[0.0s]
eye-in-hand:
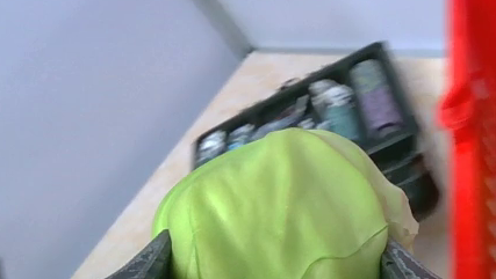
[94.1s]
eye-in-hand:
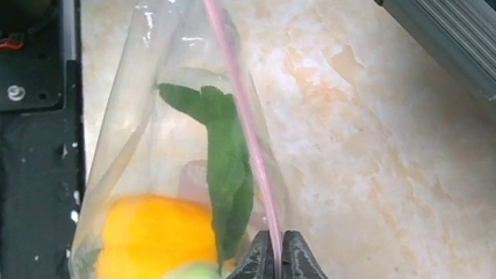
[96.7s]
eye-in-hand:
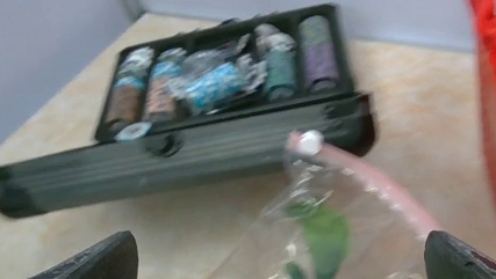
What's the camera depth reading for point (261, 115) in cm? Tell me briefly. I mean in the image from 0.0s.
Looking through the camera, point (261, 115) is about 77 centimeters away.

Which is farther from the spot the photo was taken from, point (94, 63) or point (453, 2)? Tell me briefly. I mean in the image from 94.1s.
Looking at point (94, 63) and point (453, 2), the one further back is point (94, 63).

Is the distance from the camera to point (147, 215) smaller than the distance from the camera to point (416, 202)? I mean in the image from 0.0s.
Nope.

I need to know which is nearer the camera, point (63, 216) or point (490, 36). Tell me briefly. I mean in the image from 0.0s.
Of point (63, 216) and point (490, 36), the lower depth value goes to point (490, 36).

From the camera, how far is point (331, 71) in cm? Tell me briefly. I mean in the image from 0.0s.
In camera coordinates, point (331, 71) has a depth of 73 centimeters.

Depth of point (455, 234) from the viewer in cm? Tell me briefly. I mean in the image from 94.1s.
Measured from the camera, point (455, 234) is 42 centimeters away.

